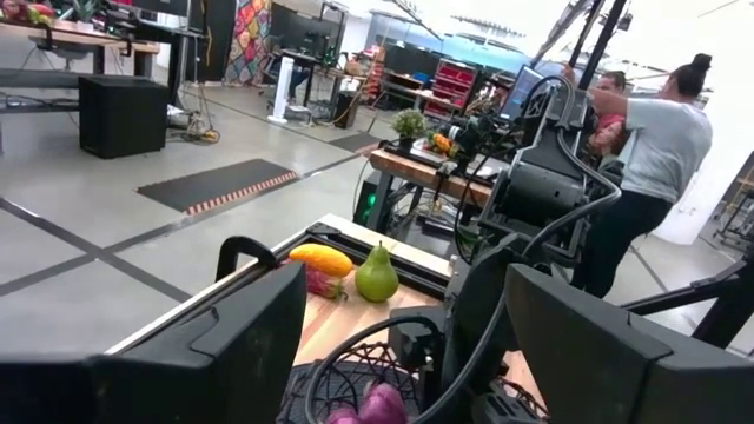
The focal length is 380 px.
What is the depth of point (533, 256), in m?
0.303
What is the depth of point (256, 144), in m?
4.376
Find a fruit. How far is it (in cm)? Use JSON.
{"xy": [378, 283], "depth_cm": 66.7}
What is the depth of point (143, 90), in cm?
309.9
